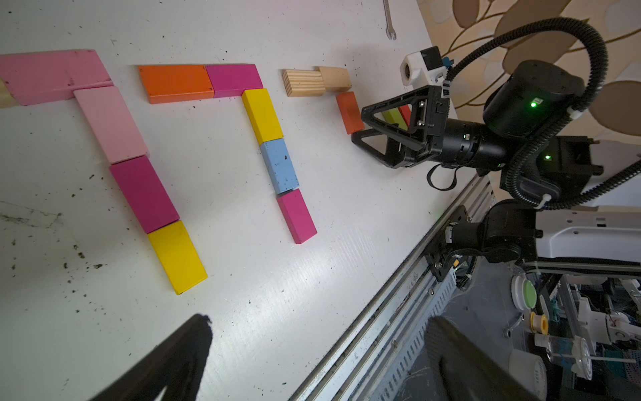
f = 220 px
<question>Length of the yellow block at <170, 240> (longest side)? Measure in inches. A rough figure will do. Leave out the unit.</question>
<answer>2</answer>
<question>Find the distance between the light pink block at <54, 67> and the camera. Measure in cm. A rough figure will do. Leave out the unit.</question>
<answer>18</answer>
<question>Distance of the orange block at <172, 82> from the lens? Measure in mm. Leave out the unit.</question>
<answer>222</answer>
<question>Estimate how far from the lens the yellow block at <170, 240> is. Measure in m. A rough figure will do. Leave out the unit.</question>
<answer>0.20</answer>
